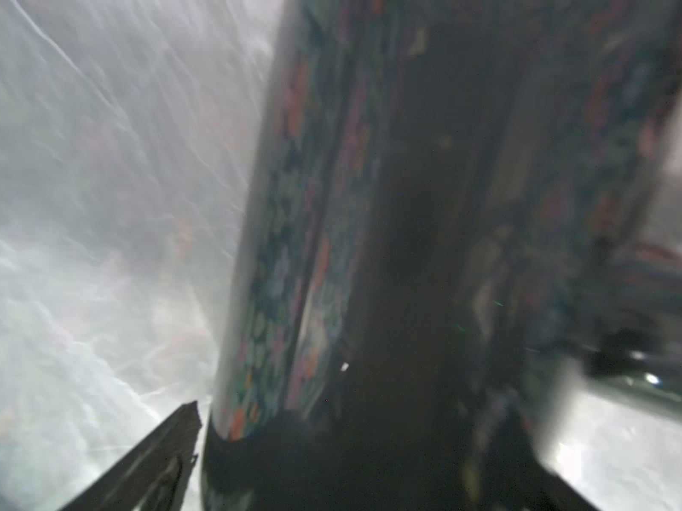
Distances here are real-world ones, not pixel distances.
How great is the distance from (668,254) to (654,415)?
0.050 metres

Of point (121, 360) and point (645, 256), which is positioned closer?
point (645, 256)

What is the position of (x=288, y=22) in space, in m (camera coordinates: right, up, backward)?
(-0.020, 0.083, -0.108)

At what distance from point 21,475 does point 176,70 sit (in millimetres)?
206

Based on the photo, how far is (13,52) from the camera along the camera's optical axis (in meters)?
0.130

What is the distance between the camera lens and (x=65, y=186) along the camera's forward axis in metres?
0.129

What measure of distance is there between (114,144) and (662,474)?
0.237 metres

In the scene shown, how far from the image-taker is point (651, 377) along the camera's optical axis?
0.309ft

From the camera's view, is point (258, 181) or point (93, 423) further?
point (93, 423)

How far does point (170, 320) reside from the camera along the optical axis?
0.124 metres

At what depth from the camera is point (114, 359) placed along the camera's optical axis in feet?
0.426

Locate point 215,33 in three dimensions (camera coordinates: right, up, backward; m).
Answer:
(-0.050, 0.083, -0.113)

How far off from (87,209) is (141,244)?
32 mm

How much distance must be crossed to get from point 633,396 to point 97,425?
21.9 cm

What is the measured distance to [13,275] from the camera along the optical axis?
13.7cm

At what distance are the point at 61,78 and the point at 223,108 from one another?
3.21 inches

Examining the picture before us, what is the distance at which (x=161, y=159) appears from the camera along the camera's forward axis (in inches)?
4.73

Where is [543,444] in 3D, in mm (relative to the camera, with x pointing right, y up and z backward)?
(73, -64, -104)

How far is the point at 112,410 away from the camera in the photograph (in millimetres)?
132

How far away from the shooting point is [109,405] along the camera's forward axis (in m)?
0.132
